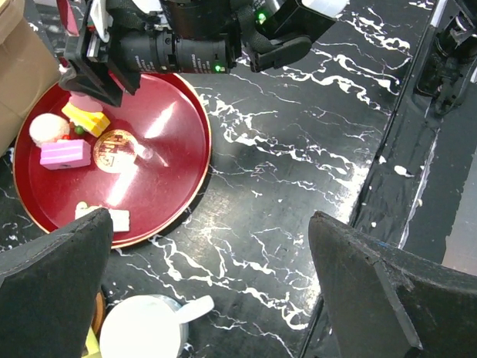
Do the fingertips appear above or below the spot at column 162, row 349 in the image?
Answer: above
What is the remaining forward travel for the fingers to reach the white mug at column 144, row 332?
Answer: around 1.6 cm
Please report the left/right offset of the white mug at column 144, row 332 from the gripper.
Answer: 7.2 cm left
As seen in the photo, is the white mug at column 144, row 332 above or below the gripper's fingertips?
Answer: below
